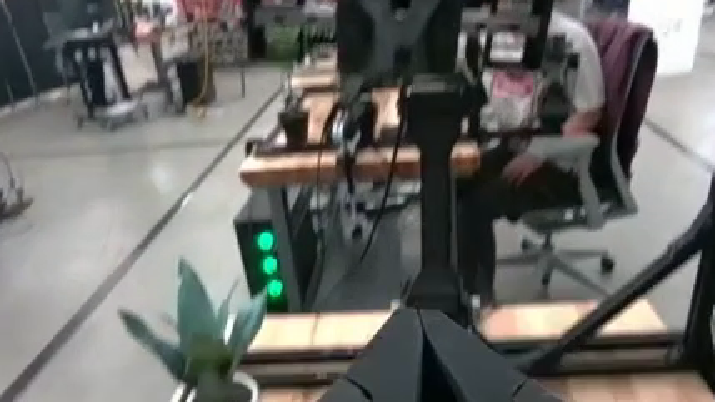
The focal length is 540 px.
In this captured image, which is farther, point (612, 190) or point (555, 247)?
point (555, 247)

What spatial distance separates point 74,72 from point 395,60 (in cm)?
610.9

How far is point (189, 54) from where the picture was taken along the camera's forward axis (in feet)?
19.667

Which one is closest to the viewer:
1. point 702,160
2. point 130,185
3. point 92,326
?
point 92,326

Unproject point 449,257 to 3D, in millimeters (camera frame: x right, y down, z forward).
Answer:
(118, 73, 688)

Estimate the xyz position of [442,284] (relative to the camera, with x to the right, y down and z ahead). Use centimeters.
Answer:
(11.3, 11.0, 70.3)

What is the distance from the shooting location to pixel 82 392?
87.23 inches

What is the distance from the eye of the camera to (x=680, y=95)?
491.4 cm

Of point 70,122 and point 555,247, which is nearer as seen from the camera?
point 555,247

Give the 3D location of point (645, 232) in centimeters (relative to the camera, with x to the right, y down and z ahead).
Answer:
(154.3, 16.9, 281.5)

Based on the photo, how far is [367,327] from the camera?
2.988ft

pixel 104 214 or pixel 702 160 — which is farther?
pixel 104 214

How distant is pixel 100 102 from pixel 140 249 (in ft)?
10.112

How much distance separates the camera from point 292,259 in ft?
7.291

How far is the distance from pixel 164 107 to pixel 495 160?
5.251 metres

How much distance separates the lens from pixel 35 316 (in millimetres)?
2814

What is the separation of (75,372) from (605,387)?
2305mm

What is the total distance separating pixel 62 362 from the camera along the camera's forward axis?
2425 mm

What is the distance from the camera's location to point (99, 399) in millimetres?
2171

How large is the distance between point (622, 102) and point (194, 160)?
3.848m

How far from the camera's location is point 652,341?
78.6cm

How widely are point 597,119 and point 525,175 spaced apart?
326 millimetres

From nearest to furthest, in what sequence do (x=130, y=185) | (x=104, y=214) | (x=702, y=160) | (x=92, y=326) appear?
(x=92, y=326), (x=702, y=160), (x=104, y=214), (x=130, y=185)
